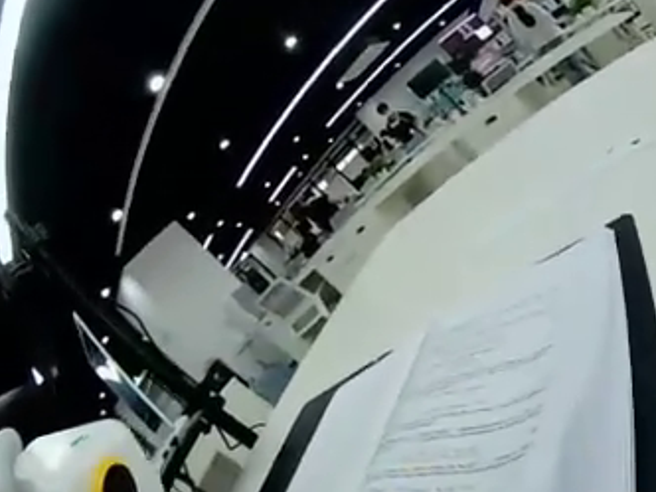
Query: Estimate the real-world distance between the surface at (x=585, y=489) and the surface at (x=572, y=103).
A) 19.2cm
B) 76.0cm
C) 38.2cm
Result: B)
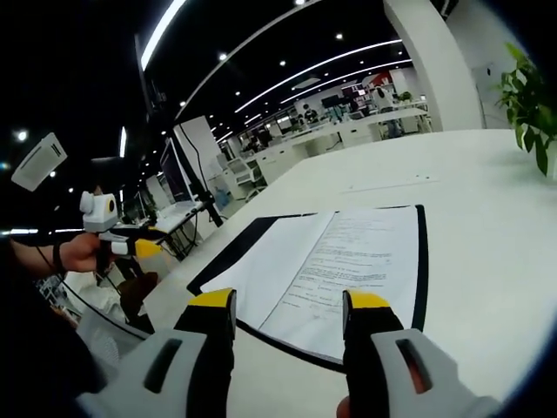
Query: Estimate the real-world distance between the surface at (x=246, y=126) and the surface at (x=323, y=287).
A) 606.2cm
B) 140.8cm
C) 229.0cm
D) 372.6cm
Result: A)
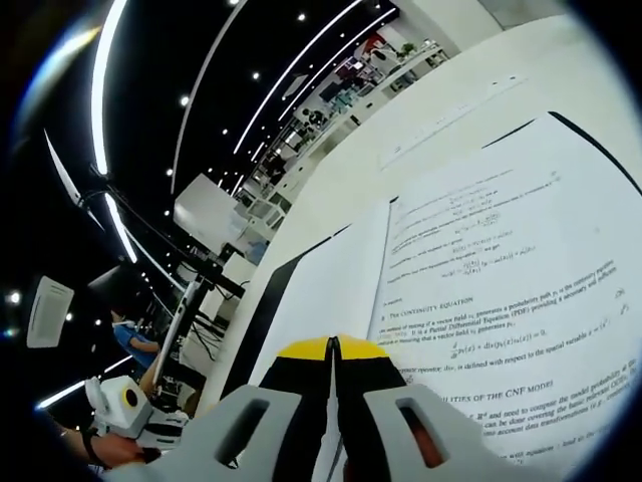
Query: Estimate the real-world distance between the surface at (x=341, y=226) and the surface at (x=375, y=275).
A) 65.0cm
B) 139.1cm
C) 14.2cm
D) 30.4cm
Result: C)
